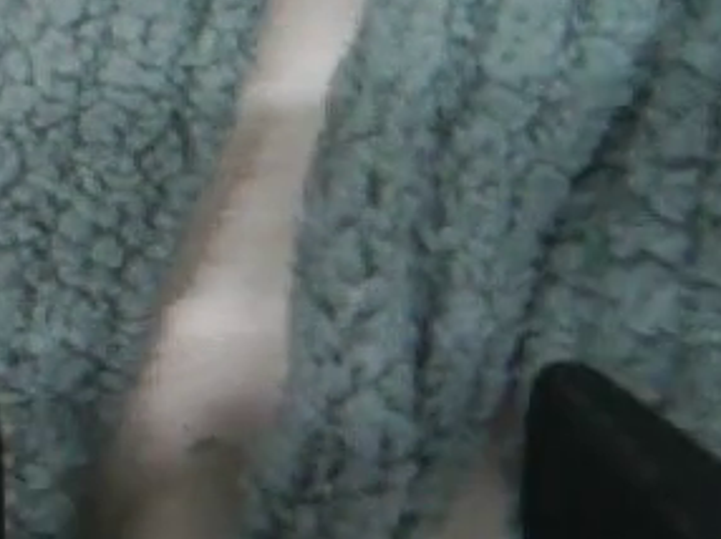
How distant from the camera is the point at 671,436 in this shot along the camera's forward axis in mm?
105

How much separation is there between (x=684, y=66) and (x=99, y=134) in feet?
0.214

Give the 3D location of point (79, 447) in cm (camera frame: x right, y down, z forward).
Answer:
(-3.4, 2.1, 14.8)

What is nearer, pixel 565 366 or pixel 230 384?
pixel 565 366

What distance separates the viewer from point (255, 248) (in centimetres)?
16.2

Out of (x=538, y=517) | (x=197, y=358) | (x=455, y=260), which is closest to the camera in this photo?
(x=538, y=517)

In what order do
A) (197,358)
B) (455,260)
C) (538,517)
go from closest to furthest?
(538,517)
(455,260)
(197,358)

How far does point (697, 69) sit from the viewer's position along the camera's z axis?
13.9cm

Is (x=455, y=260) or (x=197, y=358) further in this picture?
(x=197, y=358)

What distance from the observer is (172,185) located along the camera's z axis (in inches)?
5.67

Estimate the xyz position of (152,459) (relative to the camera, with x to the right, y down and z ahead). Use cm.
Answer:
(-2.7, 2.5, 16.4)

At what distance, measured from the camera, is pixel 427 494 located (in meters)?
0.143

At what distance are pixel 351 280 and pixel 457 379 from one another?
0.63 inches

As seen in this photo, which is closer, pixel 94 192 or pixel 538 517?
pixel 538 517

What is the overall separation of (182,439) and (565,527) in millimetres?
68

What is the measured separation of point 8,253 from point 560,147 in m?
0.064

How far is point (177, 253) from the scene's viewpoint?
162 mm

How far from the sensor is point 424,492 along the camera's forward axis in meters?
0.143

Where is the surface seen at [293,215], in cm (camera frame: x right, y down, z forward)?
(-0.9, -0.7, 16.2)

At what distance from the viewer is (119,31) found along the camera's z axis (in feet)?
0.454

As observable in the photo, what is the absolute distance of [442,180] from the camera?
13.7cm

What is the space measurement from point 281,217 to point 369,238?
2.8cm
